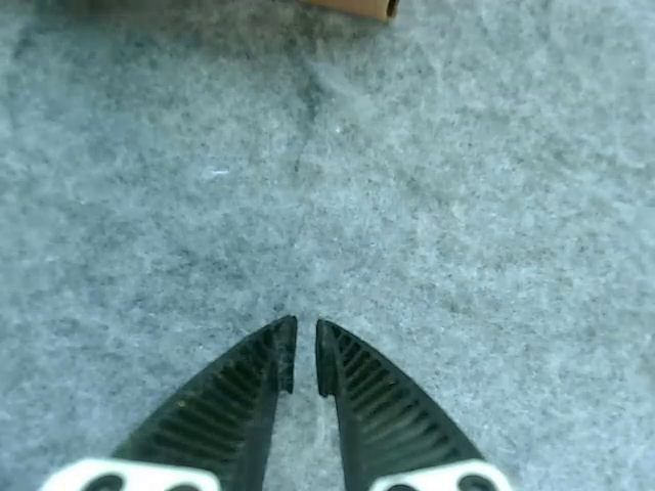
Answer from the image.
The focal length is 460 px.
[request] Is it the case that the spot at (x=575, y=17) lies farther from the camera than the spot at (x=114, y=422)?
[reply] Yes
